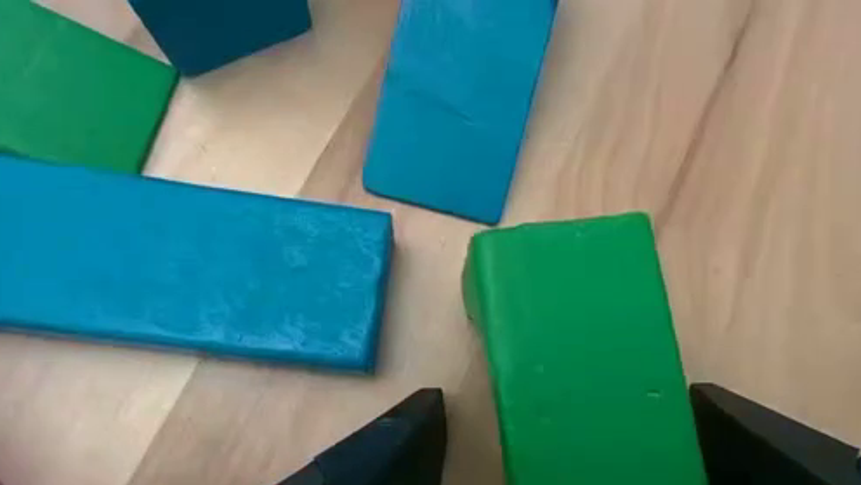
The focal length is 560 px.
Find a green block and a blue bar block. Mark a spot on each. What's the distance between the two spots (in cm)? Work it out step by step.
Green block: at (565, 296), depth ≈ 8.3 cm
Blue bar block: at (110, 258), depth ≈ 9.0 cm
Offset in the image plane ≈ 7.3 cm
Depth offset = 9.0 - 8.3 = 0.7 cm
Straight-line distance = sqrt(offset in the image plane^2 + depth offset^2) = sqrt(7.3^2 + 0.7^2) = 7.3 cm
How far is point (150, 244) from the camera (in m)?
0.091
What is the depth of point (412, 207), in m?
0.113
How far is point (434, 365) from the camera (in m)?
0.108
